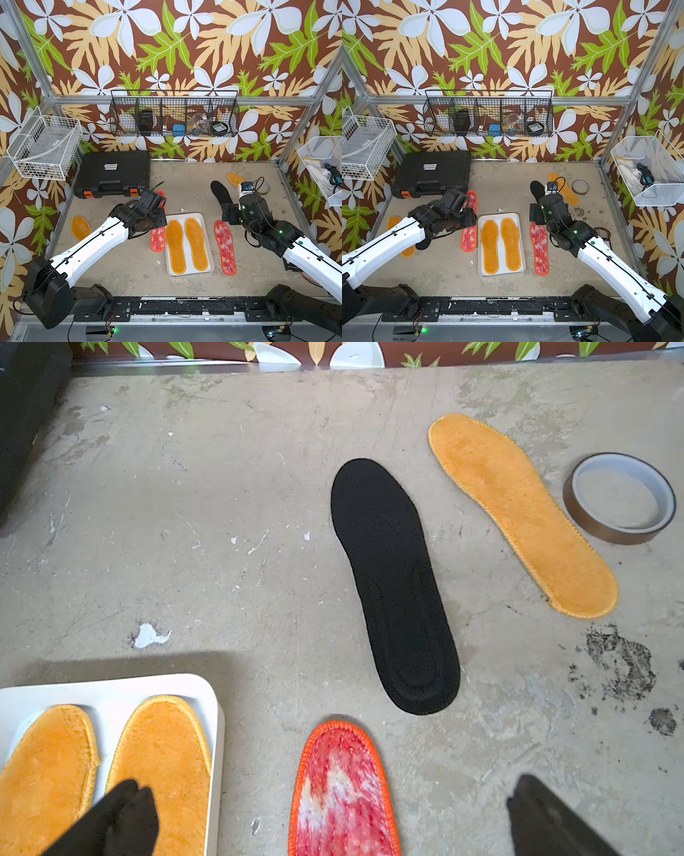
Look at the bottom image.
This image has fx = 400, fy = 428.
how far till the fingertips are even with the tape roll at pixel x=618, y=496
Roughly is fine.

Around 0.31 m to go.

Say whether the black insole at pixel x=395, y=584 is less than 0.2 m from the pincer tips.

No

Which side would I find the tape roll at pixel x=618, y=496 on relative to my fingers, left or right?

Right, judging by the image.

